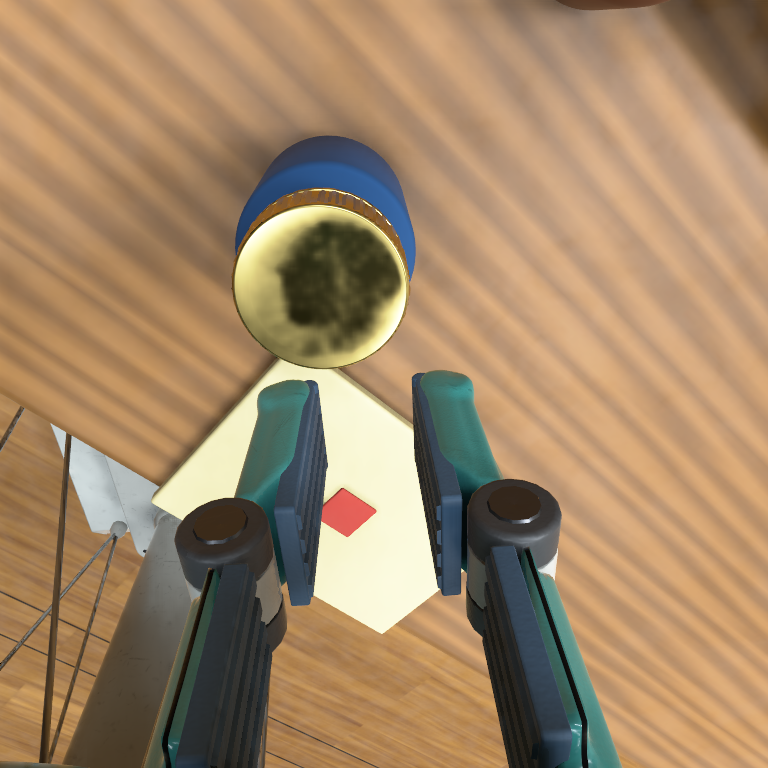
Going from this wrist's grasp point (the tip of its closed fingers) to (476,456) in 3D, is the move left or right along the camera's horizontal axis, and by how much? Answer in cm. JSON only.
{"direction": "right", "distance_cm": 2.0}

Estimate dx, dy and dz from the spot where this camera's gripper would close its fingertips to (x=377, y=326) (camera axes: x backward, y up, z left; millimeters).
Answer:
(-49, 33, -1)

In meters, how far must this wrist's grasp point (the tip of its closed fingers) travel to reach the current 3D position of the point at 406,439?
0.171

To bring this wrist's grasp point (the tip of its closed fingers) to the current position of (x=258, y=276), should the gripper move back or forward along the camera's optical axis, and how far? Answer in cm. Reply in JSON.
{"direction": "forward", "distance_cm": 4.0}

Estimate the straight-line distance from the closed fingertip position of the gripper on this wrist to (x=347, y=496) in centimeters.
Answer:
18.9

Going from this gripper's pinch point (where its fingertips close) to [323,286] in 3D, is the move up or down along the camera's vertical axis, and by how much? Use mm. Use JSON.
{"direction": "up", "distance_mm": 44}

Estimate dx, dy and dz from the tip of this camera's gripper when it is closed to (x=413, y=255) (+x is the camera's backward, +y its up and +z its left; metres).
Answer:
(-0.071, 0.058, -0.013)

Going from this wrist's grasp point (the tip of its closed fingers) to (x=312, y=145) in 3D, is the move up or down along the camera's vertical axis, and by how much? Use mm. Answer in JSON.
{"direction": "up", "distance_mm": 100}

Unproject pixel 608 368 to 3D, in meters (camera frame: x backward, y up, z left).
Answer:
(-0.299, 0.007, -0.107)

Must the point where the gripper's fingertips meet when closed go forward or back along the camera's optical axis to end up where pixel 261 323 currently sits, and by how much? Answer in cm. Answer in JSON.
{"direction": "forward", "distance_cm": 4.8}

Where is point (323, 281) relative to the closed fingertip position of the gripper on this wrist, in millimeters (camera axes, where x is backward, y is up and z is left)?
(-42, 45, 14)

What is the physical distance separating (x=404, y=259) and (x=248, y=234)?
44mm

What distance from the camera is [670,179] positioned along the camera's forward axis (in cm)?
25.6

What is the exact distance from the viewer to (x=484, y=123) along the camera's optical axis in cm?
24.2

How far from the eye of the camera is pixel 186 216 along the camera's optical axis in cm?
25.6

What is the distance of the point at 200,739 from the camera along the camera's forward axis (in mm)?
71

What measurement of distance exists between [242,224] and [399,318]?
60mm

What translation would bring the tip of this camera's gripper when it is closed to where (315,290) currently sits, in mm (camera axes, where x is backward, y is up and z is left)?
(-43, 43, 16)

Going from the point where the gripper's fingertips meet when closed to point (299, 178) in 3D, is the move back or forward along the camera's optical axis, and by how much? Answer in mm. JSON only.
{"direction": "forward", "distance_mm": 55}

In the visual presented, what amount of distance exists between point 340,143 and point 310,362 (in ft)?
0.285
